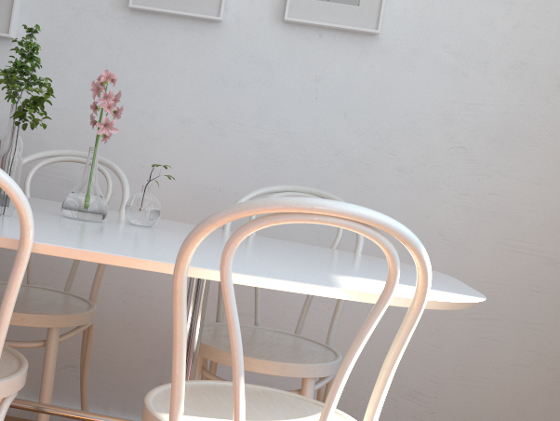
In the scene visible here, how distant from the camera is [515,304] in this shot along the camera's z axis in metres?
2.75

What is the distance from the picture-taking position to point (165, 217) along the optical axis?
8.97ft

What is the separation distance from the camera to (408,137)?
8.93ft

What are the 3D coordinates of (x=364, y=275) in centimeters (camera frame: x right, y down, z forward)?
(17, 13, 166)

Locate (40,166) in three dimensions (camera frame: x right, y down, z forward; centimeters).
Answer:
(-71, -13, 241)

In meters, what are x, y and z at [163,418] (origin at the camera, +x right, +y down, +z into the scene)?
(-0.19, 0.34, 1.36)

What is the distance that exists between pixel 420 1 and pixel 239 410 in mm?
1821

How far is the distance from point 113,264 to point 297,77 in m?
1.49

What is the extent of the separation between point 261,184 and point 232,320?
1.52 meters

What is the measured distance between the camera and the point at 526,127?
8.93ft

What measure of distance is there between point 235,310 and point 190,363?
23.1 inches

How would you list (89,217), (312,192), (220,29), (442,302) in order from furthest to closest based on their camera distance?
1. (220,29)
2. (312,192)
3. (89,217)
4. (442,302)

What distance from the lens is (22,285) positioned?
2.34m

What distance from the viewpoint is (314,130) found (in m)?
2.72

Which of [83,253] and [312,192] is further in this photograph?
[312,192]

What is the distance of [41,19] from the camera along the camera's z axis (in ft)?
8.87

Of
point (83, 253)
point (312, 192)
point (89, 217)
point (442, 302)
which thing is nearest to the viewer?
point (83, 253)

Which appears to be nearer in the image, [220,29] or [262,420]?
[262,420]

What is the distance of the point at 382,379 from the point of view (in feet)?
4.41

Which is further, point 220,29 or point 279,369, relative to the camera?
point 220,29

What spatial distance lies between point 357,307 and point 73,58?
1258 millimetres

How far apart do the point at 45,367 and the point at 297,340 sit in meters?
0.66

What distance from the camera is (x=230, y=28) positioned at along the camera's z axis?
2.71 meters
